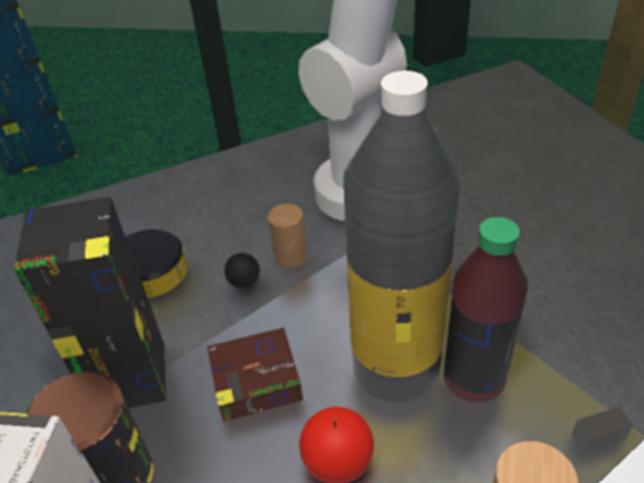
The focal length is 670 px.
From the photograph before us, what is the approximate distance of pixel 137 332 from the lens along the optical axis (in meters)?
0.57

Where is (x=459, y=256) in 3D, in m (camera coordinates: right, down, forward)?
(0.159, 0.017, 0.765)

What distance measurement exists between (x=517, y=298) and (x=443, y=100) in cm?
54.7

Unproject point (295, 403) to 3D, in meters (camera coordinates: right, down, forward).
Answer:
(-0.025, 0.155, 0.630)

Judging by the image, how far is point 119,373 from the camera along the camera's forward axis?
602 millimetres

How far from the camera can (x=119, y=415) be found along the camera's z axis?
511 millimetres

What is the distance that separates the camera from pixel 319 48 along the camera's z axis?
0.69 meters

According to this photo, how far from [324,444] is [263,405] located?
0.336 ft

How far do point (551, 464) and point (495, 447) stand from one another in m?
0.35

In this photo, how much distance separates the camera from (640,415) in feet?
1.96

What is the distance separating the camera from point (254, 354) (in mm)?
640

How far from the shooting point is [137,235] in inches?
30.38

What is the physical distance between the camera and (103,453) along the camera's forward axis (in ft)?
1.66

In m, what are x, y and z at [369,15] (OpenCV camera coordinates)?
(0.046, -0.217, 0.646)

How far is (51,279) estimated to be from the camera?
1.686ft

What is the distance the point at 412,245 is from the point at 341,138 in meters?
0.30

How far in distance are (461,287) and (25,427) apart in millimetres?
333
